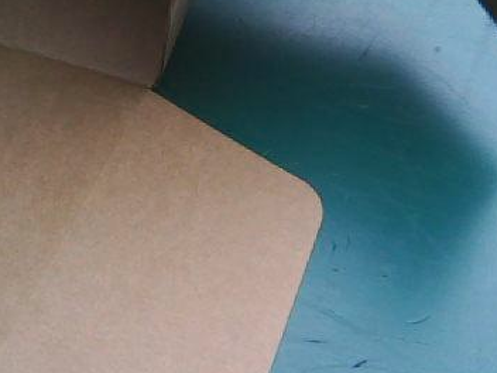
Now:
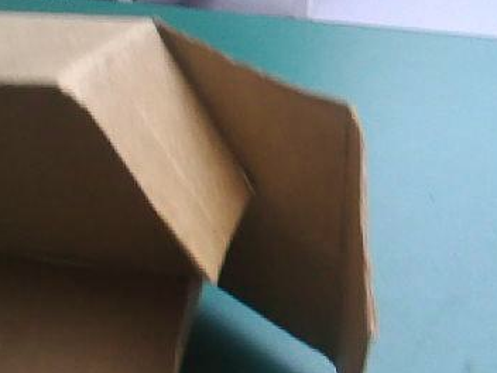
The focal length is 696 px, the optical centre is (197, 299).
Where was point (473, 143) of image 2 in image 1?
out of view
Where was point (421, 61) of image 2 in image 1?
out of view
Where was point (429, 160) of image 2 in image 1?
out of view
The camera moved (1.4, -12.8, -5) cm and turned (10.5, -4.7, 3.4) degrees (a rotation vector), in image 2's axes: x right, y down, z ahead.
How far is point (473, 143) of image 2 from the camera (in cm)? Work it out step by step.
Match in image 1: out of view, so can't triangulate
Depth by eye: about 53.6 cm
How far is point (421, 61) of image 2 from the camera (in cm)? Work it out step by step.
Match in image 1: out of view, so can't triangulate
Depth by eye: about 60.6 cm
